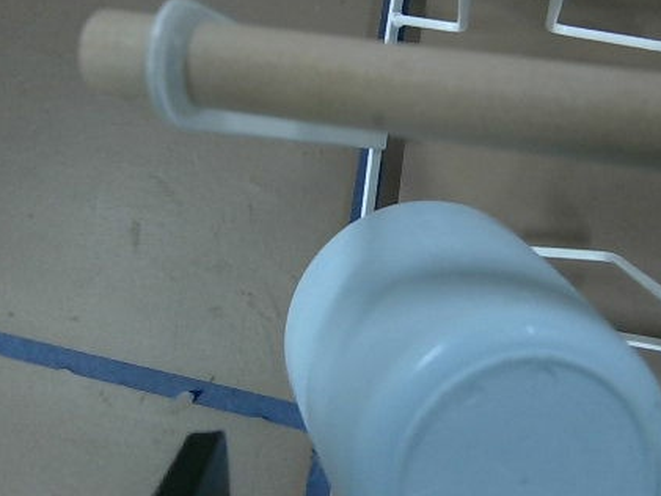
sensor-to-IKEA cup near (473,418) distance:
4.5 inches.
